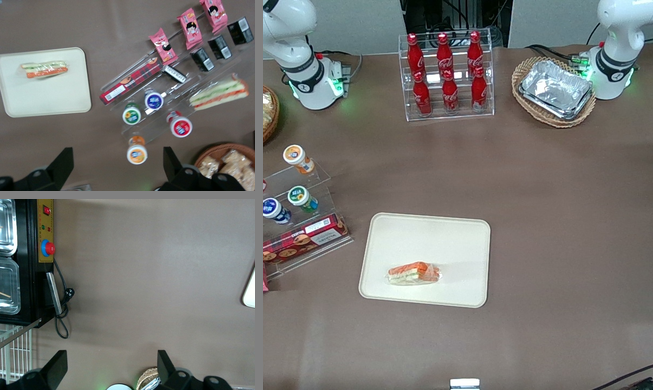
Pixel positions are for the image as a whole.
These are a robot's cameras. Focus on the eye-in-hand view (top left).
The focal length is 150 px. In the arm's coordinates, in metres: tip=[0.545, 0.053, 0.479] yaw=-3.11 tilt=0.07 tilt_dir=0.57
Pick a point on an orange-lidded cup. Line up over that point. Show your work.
Orange-lidded cup: at (137, 152)
Where the gripper would land: (134, 89)
Gap right in the image ≈ 0.012 m
Gap up in the image ≈ -0.149 m
Image right, in the arm's axes = (cos(yaw), sin(yaw)) = (cos(-3.11), sin(-3.11)) = (-1.000, -0.032)
Image up, in the arm's axes = (-sin(yaw), cos(yaw)) = (0.032, -1.000)
Move = gap right × image right + gap up × image up = 0.012 × (-1.000, -0.032) + (-0.149) × (0.032, -1.000) = (-0.017, 0.149) m
New position = tip + move = (0.545, 0.053) + (-0.017, 0.149) = (0.528, 0.202) m
Distance to move = √((-0.017)² + 0.149²) = 0.150 m
Lined up already (within 0.02 m)? 0.150 ≥ 0.02, so no
